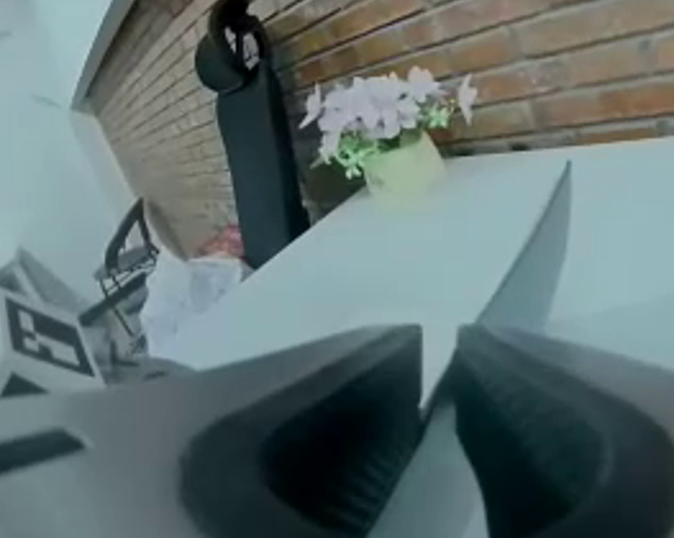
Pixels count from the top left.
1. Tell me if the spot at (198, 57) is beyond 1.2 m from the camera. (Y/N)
N
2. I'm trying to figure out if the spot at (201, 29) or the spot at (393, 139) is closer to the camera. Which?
the spot at (393, 139)
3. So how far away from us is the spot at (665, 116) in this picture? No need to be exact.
0.36 m
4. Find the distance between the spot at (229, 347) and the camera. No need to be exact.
0.43 m
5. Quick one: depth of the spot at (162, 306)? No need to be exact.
0.93 m
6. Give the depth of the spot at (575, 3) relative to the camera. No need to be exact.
0.35 m
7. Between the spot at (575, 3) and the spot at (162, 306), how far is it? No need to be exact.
1.00 m
